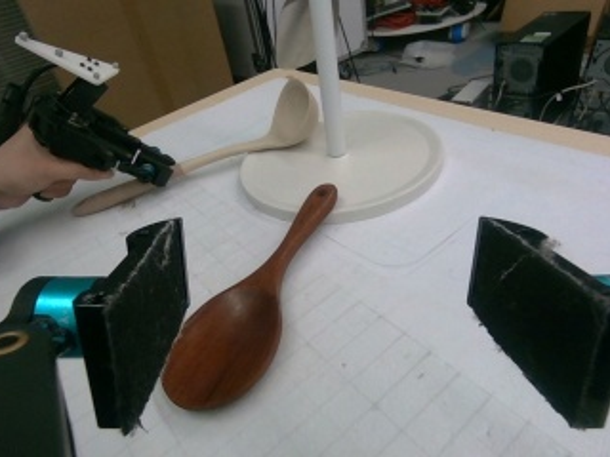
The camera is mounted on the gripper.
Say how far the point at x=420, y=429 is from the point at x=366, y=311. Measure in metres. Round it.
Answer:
0.08 metres
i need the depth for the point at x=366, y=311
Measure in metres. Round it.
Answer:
0.28 metres
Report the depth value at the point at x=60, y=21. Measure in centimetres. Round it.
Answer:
153 centimetres
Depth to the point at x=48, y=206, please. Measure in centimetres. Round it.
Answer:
48 centimetres
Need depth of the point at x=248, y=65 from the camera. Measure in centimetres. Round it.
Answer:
233 centimetres
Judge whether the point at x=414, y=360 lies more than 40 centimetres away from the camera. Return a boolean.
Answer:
False
